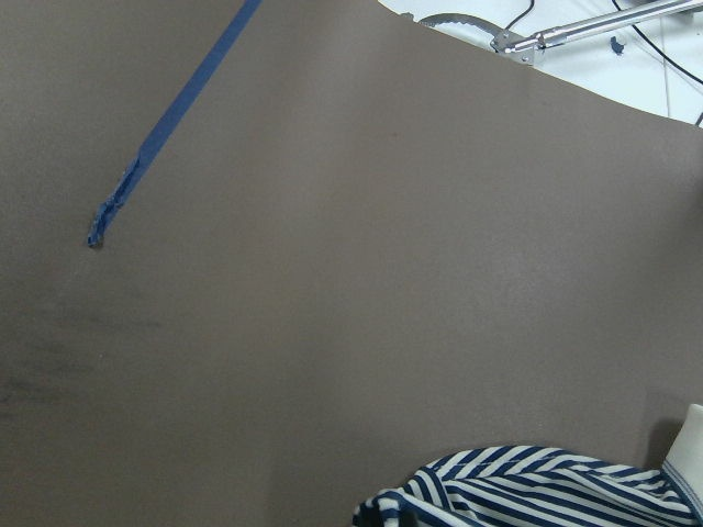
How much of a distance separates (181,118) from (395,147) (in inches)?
4.96

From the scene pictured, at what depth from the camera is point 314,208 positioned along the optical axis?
0.279m

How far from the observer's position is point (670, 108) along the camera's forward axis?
0.583 metres

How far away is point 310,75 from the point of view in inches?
12.86

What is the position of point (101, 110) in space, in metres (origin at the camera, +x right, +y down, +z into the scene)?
(-0.137, -0.086, 0.279)

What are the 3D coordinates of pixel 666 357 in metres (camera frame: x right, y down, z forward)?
(0.174, 0.050, 0.283)

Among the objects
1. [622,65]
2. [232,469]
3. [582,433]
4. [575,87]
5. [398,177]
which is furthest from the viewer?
[622,65]

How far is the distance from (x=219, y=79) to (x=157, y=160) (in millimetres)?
72

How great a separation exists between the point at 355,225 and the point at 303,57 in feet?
0.428

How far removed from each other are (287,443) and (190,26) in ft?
0.861

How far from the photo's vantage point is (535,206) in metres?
0.315

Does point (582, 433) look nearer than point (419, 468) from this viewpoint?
No

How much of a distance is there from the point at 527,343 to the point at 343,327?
9.9 cm

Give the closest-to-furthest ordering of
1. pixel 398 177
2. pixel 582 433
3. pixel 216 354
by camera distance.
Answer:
pixel 216 354 → pixel 582 433 → pixel 398 177

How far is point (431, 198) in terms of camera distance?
30.0cm

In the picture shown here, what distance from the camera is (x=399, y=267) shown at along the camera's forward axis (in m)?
0.273

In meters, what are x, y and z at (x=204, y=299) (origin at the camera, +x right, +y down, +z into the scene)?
(-0.069, 0.015, 0.240)

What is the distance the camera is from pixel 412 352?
250mm

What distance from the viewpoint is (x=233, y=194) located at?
10.67 inches

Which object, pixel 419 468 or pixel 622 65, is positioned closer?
pixel 419 468

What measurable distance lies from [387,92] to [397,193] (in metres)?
0.081

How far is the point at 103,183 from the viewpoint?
25.8 cm

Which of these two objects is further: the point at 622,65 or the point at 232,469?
the point at 622,65
